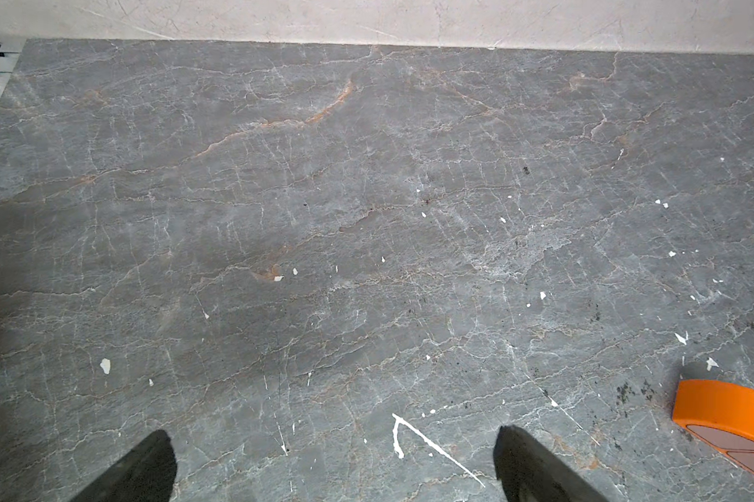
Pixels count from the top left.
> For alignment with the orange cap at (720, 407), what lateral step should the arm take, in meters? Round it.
0.25 meters to the right
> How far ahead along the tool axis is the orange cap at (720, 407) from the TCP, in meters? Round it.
0.09 meters
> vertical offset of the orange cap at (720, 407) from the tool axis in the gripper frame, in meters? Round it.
0.09 meters down
